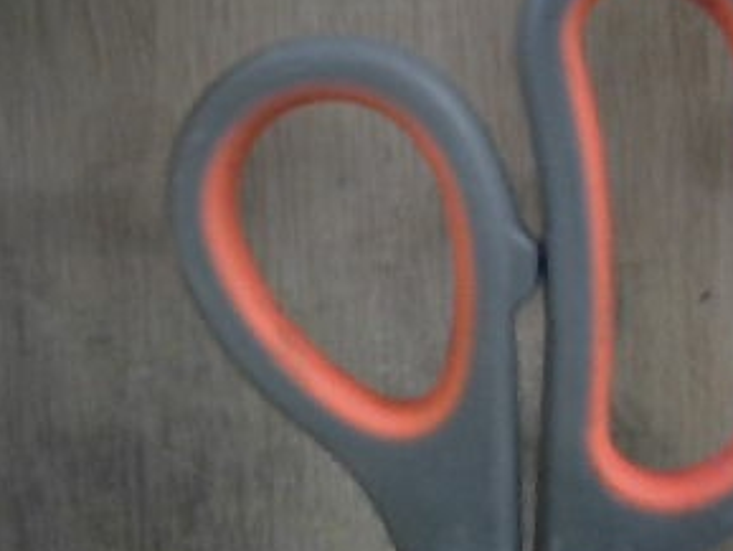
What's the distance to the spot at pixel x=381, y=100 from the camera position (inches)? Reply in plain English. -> The spot at pixel x=381, y=100 sits 5.5 in from the camera.
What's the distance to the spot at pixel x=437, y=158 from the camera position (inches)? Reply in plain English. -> The spot at pixel x=437, y=158 sits 5.5 in from the camera.
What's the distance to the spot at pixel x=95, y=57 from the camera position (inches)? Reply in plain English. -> The spot at pixel x=95, y=57 sits 7.7 in from the camera.
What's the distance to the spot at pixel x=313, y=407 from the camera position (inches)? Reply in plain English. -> The spot at pixel x=313, y=407 sits 5.6 in from the camera.
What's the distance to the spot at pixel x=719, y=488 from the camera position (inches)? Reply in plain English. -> The spot at pixel x=719, y=488 sits 5.5 in from the camera.
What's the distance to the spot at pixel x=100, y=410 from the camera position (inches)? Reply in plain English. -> The spot at pixel x=100, y=410 sits 8.1 in from the camera.
